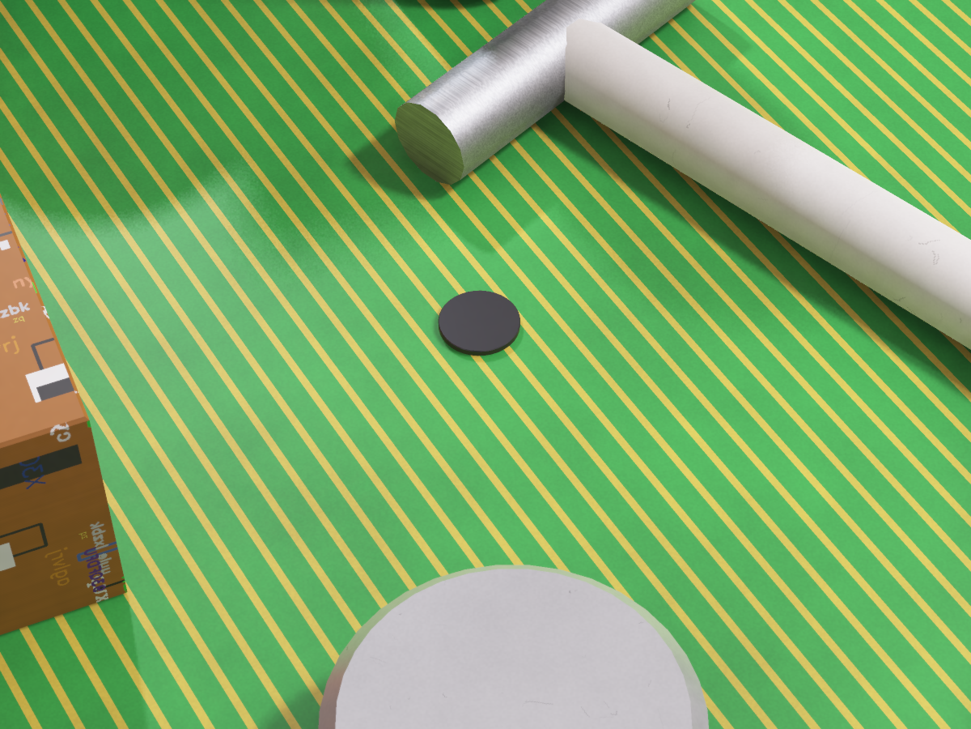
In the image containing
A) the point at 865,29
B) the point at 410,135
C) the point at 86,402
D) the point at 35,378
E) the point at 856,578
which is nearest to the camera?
the point at 35,378

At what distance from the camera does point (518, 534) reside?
1.830ft

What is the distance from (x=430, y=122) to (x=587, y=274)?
61 mm

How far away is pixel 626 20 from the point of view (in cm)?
65.4

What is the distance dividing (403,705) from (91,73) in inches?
10.42

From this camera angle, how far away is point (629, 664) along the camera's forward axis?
491mm

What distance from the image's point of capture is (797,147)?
61.1 centimetres

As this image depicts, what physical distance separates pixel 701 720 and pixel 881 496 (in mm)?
106

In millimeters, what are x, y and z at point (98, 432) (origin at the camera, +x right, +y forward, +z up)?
(-100, 580, -18)

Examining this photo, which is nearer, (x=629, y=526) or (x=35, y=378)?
(x=35, y=378)

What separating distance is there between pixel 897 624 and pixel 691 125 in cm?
15.7

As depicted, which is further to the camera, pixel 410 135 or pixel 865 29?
pixel 865 29

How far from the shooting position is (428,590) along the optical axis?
0.504m

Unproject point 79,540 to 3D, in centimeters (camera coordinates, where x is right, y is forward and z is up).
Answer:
(-9.5, 52.4, -4.1)

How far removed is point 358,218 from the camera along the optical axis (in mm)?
630

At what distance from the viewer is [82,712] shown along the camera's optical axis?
0.525 metres

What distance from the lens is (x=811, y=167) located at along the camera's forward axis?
60.6 cm
